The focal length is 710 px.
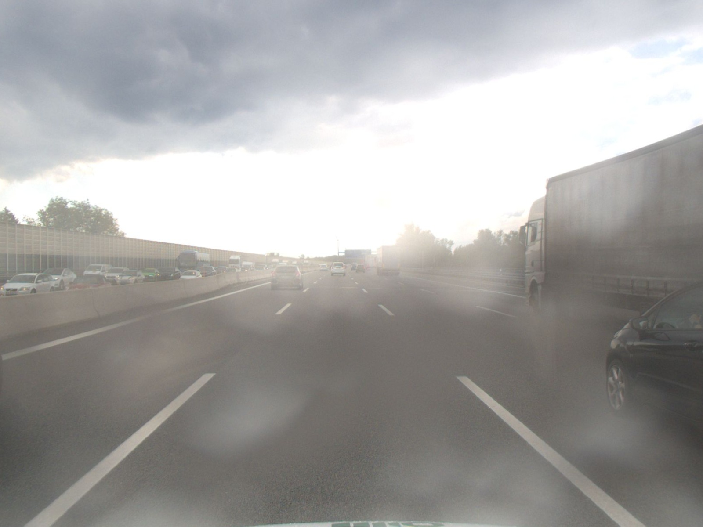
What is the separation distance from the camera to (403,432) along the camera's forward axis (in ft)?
21.9

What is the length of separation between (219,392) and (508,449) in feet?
13.1

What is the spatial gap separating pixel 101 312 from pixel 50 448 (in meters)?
14.6

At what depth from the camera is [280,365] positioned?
36.4ft

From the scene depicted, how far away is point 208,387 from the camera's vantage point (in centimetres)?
904

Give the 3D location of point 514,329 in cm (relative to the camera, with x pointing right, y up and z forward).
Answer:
(404, -155, 1759)

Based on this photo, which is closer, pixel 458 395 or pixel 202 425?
pixel 202 425

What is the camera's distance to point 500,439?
21.0 feet

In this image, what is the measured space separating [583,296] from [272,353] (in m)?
9.72

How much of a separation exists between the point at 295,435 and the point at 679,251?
1007 cm

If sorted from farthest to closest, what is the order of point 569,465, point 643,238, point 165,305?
point 165,305 > point 643,238 > point 569,465

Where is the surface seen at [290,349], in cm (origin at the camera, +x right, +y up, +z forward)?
(-113, -152, 1310)

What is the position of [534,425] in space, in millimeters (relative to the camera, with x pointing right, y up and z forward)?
(1785, -1507, 6913)

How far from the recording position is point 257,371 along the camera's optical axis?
34.3 feet

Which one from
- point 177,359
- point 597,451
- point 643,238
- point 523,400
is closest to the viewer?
point 597,451

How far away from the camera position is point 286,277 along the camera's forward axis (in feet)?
130

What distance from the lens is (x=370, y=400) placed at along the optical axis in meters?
8.08

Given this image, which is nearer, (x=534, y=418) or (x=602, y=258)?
(x=534, y=418)

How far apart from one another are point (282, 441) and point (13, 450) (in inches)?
87.8

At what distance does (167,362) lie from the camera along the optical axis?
1142cm

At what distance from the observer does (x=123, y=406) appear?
7.93m

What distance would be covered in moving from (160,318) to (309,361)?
33.9 ft

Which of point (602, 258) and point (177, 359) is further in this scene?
point (602, 258)
